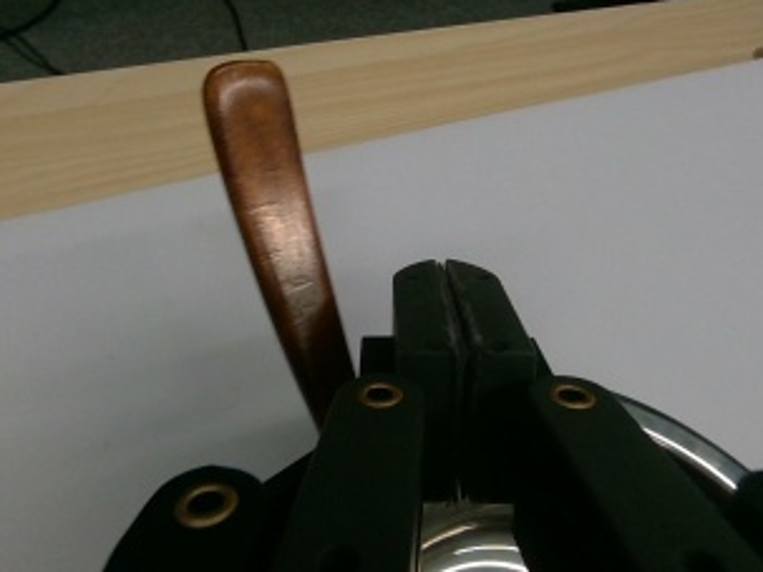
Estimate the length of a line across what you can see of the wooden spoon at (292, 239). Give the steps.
Actual size ≈ 1.1 cm
Edges: (248, 250), (317, 234)
Size in the image = √((317 − 248)² + (250 − 234)²) = 71 px
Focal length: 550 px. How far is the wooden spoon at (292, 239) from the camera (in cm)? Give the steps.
Depth = focal length × actual size / size in the image = 550 × 1.1 / 71 = 8.5 cm
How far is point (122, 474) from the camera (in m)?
0.144
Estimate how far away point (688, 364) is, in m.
0.197
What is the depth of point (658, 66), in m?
0.339
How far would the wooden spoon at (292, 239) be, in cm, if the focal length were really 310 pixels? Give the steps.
Depth = focal length × actual size / size in the image = 310 × 1.1 / 71 = 4.8 cm
